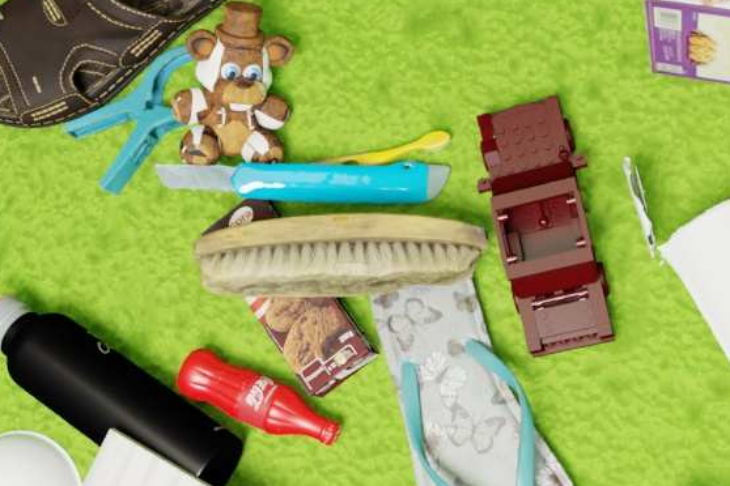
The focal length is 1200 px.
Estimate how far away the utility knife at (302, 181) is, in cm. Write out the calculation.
Edges: (161, 181), (446, 181)
Real size parallel to the image plane ~ 19.9 cm
Size in pixels = 446 - 161 = 285 px
Distance = focal length * real size / size in pixels = 1200 * 19.9 / 285 = 83.8 cm
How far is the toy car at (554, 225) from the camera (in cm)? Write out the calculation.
Edges: (517, 104), (567, 351)
Real size parallel to the image plane ~ 16.4 cm
Size in pixels = sqrt((567 - 517)**2 + (351 - 104)**2) = 252 px
Distance = focal length * real size / size in pixels = 1200 * 16.4 / 252 = 78.1 cm
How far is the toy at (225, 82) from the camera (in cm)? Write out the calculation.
Edges: (231, 0), (231, 157)
Real size parallel to the image plane ~ 11.1 cm
Size in pixels = 157 - 0 = 157 px
Distance = focal length * real size / size in pixels = 1200 * 11.1 / 157 = 84.8 cm
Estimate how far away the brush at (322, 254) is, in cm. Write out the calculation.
Edges: (191, 250), (485, 250)
Real size parallel to the image plane ~ 19.4 cm
Size in pixels = 485 - 191 = 294 px
Distance = focal length * real size / size in pixels = 1200 * 19.4 / 294 = 79.2 cm
